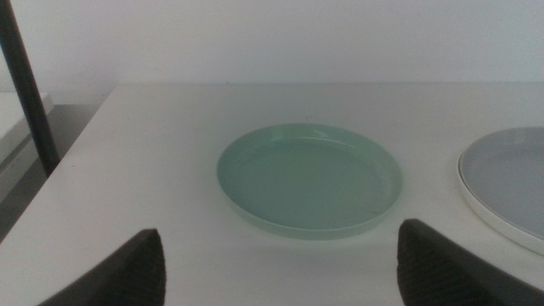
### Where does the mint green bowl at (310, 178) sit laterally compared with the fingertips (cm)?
3.8 centimetres right.

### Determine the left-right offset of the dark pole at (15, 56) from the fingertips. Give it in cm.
24.2 centimetres left.

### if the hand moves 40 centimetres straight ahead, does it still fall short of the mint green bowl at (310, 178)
No.

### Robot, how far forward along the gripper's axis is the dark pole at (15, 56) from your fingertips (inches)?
Roughly 10.6 inches.

